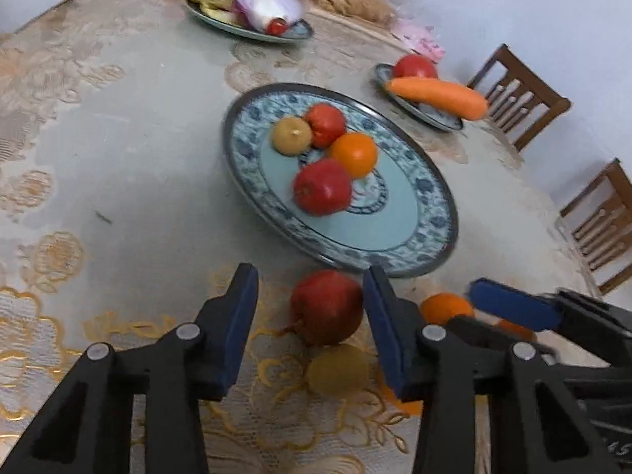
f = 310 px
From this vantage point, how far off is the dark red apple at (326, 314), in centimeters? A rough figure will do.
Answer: 11 centimeters
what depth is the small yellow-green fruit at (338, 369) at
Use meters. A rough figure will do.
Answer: 0.11 meters
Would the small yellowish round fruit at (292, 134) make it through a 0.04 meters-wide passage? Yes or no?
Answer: Yes
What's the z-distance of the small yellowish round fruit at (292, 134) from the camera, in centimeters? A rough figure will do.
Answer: 19 centimeters
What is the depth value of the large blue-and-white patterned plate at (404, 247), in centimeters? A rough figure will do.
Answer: 18 centimeters
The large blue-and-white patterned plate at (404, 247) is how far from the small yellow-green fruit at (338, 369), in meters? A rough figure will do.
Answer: 0.10 meters
